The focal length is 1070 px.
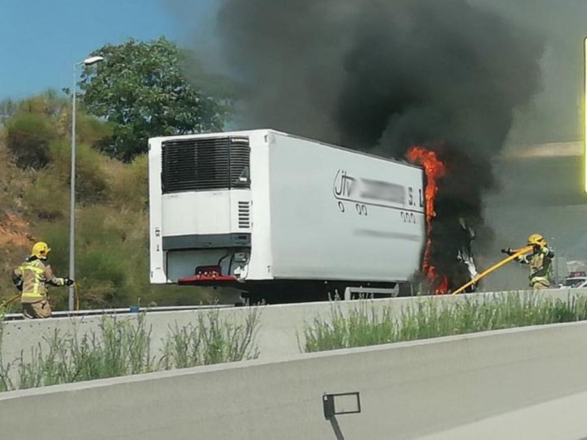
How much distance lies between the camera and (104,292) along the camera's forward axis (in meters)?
33.0

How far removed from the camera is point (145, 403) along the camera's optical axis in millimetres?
4860

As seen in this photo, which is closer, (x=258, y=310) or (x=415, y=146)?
(x=258, y=310)

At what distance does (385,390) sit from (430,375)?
21.6 inches

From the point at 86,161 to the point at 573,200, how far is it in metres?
19.2

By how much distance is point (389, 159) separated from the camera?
24301mm

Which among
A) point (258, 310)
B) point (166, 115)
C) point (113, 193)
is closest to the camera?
point (258, 310)

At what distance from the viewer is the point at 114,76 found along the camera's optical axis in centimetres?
5927

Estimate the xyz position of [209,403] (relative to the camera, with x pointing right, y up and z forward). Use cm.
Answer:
(-41, -89, 521)

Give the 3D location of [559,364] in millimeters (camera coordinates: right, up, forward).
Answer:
(2134, -1155, 8524)

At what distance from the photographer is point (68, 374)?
6.12 m

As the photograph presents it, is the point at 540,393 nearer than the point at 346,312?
Yes

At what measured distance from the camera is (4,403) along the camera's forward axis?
421cm

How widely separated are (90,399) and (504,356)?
3.95 meters

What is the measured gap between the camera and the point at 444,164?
2705cm

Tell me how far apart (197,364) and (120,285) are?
88.4ft

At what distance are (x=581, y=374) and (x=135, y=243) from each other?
29.5 meters

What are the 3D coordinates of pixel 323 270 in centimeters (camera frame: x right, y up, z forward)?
(58, -98, 2054)

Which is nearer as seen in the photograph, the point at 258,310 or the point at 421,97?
the point at 258,310

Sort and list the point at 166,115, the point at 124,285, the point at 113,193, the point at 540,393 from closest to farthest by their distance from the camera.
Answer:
the point at 540,393, the point at 124,285, the point at 113,193, the point at 166,115

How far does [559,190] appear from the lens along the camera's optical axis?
127 feet

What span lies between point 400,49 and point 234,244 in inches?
542

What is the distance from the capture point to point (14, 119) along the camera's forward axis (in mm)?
40811
